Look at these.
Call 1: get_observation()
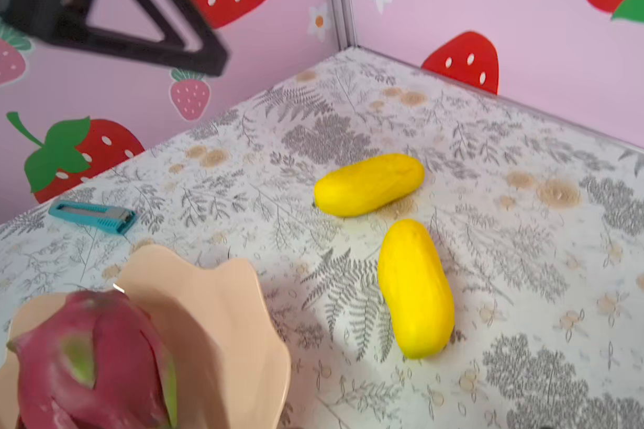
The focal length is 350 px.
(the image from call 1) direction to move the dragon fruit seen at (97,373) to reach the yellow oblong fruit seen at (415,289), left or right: right
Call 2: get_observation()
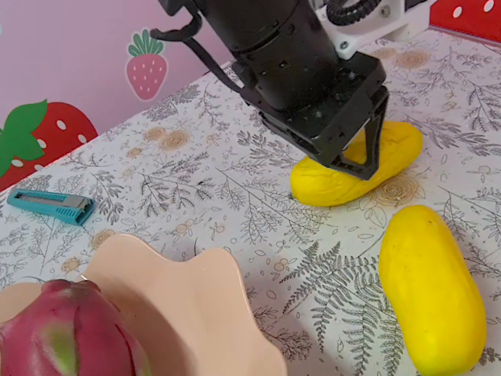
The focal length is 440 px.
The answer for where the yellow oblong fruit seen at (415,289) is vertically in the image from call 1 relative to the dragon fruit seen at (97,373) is up.
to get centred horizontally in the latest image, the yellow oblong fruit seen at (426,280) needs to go left.
